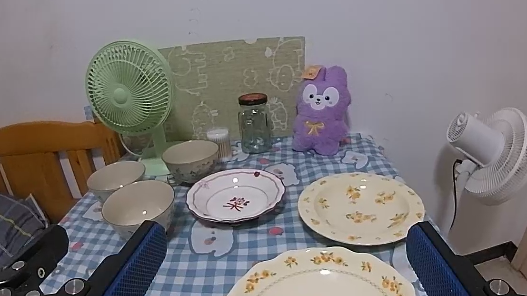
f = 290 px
Question: vertically in the picture, does the green fan go down or up to reach the pink-rimmed plate at (239, 195)?
(A) down
(B) up
Answer: (A)

Question: Is the pink-rimmed plate at (239, 195) over 30 centimetres across?
(A) No
(B) Yes
Answer: (A)

Question: The green fan doesn't move. Which way, right or left, does the pink-rimmed plate at (239, 195) need to travel in the image to reach it?
(A) left
(B) right
Answer: (A)

